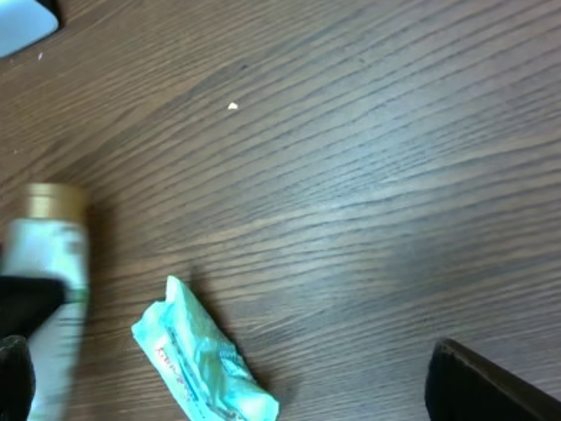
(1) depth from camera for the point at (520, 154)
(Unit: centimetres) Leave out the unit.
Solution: 30.6
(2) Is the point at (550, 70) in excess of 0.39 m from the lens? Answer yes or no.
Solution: No.
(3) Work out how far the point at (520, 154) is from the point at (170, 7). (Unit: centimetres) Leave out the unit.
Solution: 27.5
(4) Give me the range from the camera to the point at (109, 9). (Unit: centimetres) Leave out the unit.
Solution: 37.3
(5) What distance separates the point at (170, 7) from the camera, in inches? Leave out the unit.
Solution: 14.2
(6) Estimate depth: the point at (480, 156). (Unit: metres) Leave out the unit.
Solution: 0.311
